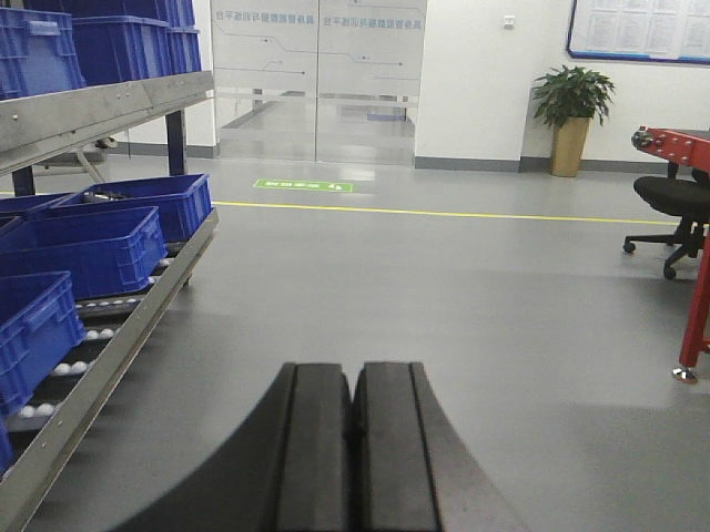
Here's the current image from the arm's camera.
Comparing how far point (139, 91) and point (223, 398) are from the camera, the farther is point (223, 398).
Of point (190, 60) and point (446, 296), the more remote from the camera is point (446, 296).
The range from the camera to point (619, 488) is 4.5ft.
The distance between the camera and point (581, 513) comes out to 4.2ft.
